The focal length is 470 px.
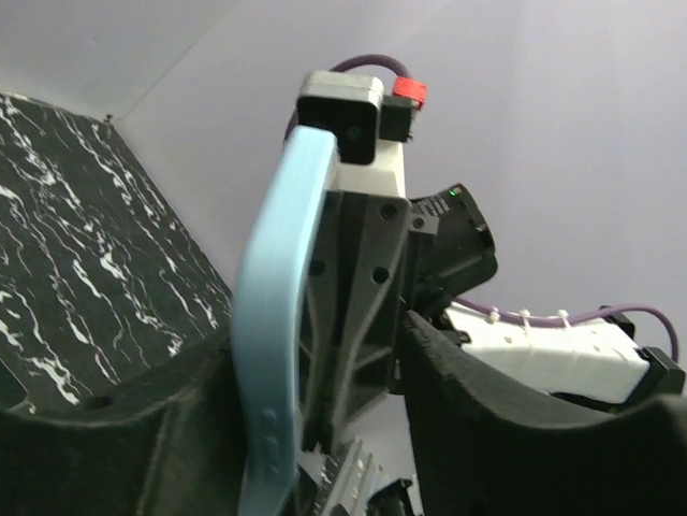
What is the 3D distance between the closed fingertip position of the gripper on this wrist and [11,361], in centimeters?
37.2

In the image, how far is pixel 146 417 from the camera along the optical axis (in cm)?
6.2

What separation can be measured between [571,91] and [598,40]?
7.7 cm

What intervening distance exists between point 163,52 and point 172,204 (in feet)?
0.860

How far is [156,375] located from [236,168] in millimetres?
781

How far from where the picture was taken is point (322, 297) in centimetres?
20.3

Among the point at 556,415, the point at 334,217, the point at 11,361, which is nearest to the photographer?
the point at 556,415

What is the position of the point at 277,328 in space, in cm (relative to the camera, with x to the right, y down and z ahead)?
(-1.3, 1.4, 9.0)

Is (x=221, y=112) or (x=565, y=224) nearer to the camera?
(x=565, y=224)

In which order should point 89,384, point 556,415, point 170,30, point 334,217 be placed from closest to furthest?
point 556,415 < point 334,217 < point 89,384 < point 170,30

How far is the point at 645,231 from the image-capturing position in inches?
26.80

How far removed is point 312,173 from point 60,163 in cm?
65.2

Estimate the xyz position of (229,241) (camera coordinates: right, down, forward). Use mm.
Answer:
(-210, -30, 847)

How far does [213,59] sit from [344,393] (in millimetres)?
796

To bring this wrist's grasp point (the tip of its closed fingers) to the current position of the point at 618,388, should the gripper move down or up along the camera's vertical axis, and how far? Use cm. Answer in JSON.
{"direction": "down", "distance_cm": 9.4}

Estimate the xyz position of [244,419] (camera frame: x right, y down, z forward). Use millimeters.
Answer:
(-23, 37, 105)

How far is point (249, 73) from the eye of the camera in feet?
2.655

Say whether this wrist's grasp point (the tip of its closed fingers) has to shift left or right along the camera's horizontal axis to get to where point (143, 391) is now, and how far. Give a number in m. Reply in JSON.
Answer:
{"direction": "left", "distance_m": 0.030}

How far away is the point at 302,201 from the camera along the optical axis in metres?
0.098

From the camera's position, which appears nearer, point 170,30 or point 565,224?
point 565,224

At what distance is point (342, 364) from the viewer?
183 millimetres

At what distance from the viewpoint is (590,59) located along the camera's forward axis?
26.57 inches

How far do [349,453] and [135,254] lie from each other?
46.9 centimetres

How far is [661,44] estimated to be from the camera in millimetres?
650

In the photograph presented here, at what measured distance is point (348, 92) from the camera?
227mm

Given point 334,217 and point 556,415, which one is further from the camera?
point 334,217

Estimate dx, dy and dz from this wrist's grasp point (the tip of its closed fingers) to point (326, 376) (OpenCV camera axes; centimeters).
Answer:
(-0.2, 2.7, 3.0)
